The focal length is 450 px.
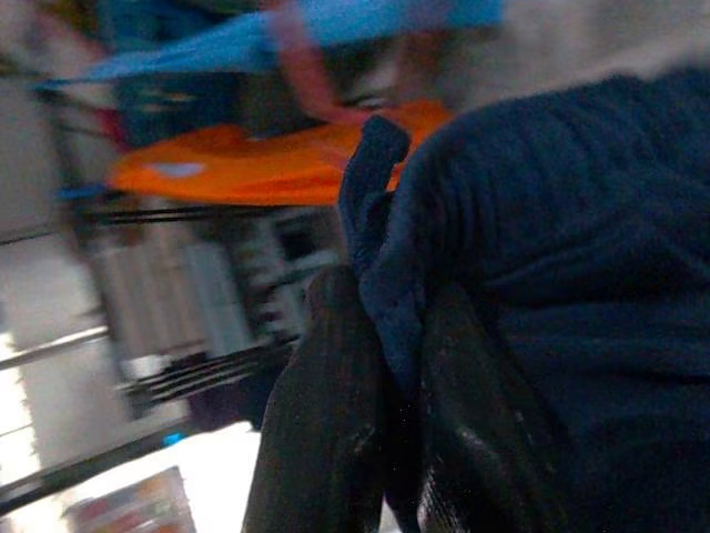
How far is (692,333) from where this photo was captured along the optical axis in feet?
0.31

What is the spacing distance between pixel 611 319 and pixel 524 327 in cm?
1.9

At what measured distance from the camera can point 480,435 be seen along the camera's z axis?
0.06 metres

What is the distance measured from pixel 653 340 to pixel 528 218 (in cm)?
3.6

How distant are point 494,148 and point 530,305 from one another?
0.115ft

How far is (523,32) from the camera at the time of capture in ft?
2.81

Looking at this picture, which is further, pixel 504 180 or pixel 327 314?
pixel 504 180

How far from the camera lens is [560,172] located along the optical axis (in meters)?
0.10

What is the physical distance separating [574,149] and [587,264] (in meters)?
0.03

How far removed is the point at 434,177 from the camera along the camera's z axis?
87 mm

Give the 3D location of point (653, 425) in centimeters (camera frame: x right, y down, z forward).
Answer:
(5.5, 3.0, 8.4)

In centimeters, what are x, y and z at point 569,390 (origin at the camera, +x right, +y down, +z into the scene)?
(4.2, 2.5, 8.9)

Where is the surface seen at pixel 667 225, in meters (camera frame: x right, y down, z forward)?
(0.065, -0.008, 0.094)

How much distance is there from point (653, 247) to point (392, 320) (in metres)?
0.06

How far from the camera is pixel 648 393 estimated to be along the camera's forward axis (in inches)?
3.44

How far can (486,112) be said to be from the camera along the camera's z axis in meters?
0.10

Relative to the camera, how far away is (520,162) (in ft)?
0.31

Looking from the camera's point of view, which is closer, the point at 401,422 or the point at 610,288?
the point at 401,422

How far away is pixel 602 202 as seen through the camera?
0.312ft

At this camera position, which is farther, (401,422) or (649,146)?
(649,146)
